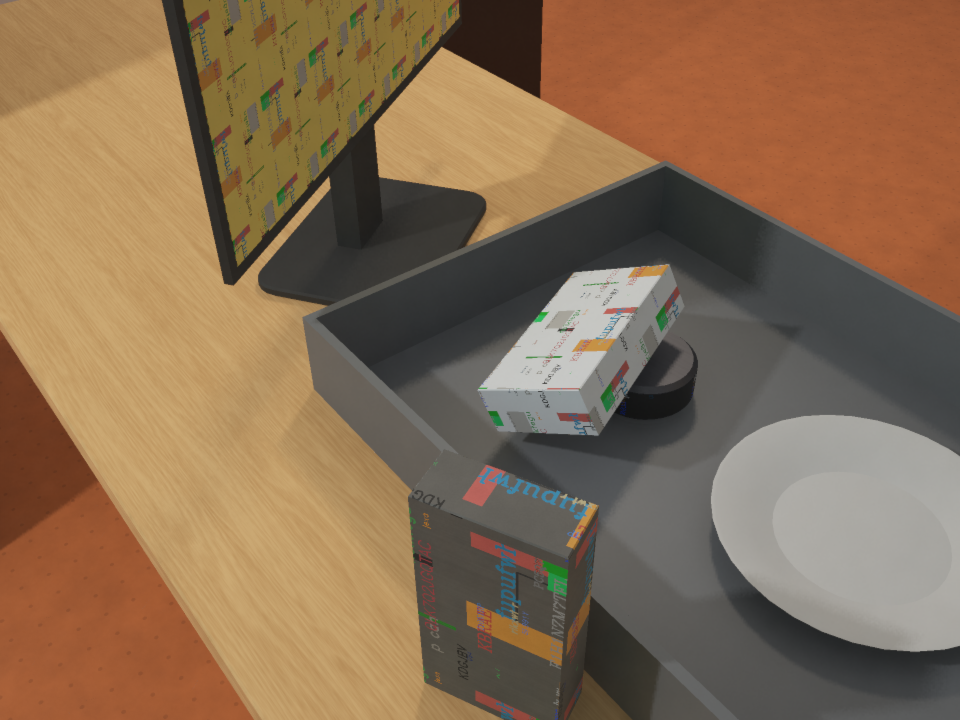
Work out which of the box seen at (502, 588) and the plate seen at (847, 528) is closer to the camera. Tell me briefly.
The box is closest.
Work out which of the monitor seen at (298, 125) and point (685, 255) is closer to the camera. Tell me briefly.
The monitor seen at (298, 125) is closest.
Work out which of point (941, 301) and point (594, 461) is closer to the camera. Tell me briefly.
Point (594, 461) is closest.
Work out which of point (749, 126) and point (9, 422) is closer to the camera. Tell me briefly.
Point (9, 422) is closest.
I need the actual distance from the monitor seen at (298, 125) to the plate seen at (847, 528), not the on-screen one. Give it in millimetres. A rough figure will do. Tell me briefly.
Approximately 502 mm.
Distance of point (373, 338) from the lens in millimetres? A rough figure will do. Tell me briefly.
Close to 826 mm.
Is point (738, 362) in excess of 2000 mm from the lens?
no
